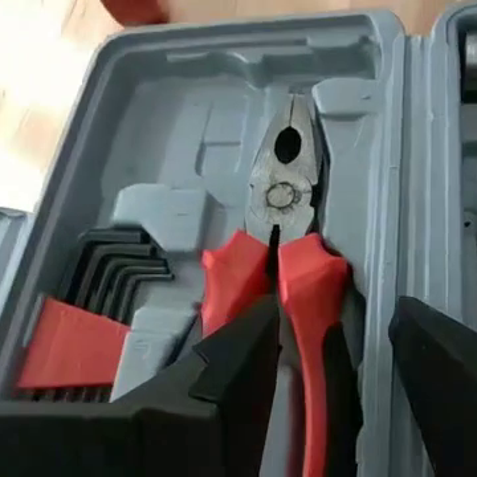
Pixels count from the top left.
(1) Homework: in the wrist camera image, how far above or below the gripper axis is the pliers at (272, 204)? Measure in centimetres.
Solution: Shift 2.3cm up to line up.
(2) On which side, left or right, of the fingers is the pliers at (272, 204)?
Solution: My answer: left.
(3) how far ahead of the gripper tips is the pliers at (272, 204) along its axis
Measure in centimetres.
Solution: Estimated 2.4cm.
